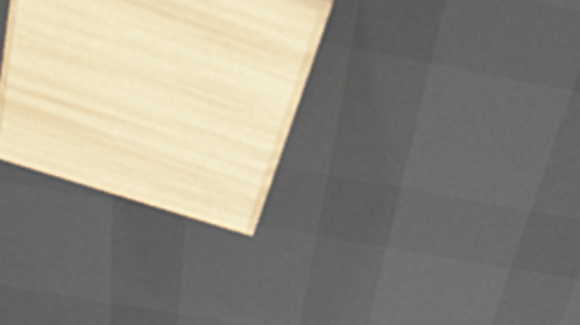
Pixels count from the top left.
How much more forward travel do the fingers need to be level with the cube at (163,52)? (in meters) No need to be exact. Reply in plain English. Counting only the direction the gripper points, the cube at (163,52) is ahead of the jaw tips by 0.03 m.
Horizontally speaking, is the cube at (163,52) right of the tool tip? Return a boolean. false
